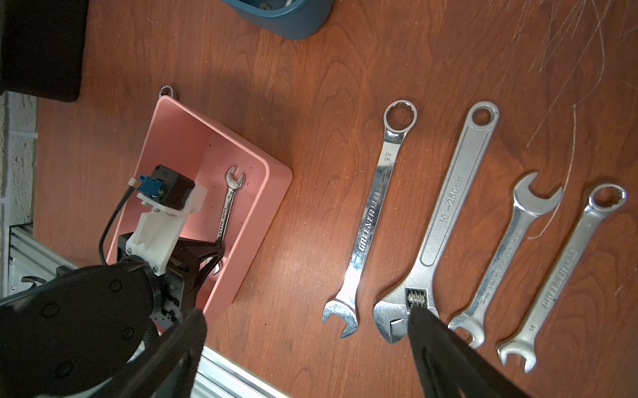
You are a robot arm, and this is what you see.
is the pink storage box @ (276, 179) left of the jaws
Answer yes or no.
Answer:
yes
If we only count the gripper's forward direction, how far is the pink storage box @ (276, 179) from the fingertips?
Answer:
Still 15.5 centimeters.
